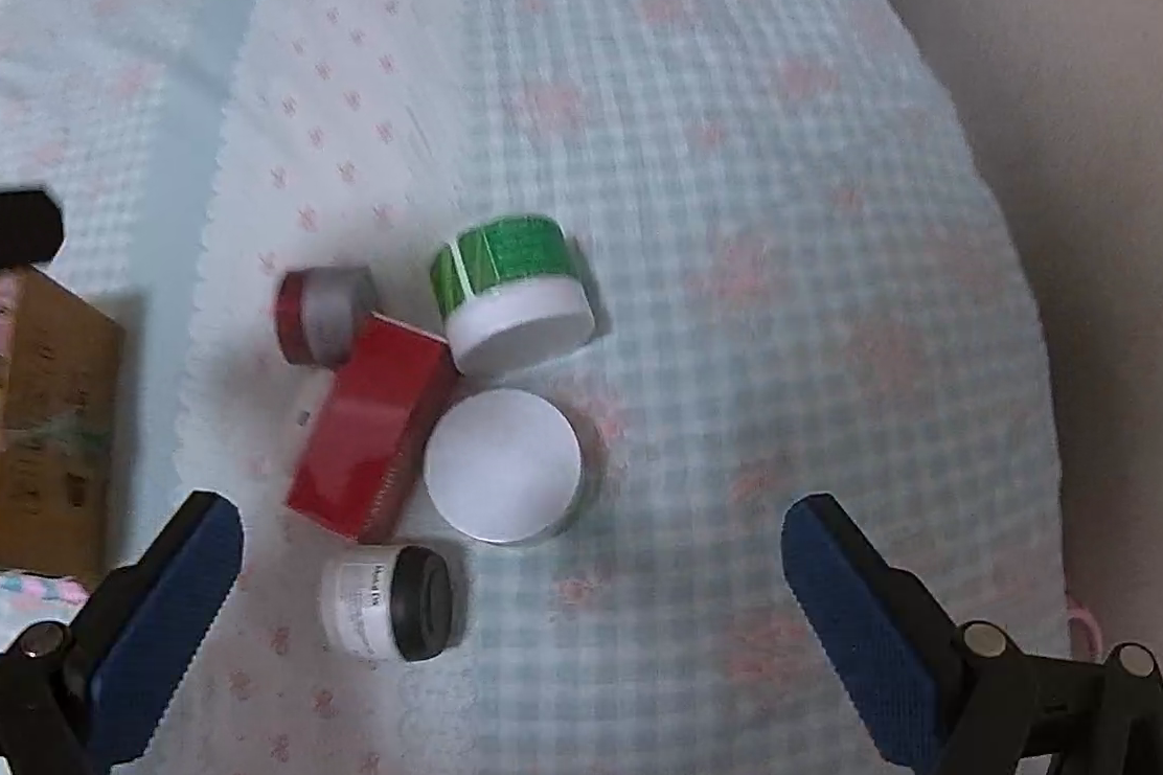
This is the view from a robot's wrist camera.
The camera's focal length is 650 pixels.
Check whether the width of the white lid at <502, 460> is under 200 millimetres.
yes
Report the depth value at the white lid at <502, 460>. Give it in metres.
0.288 metres
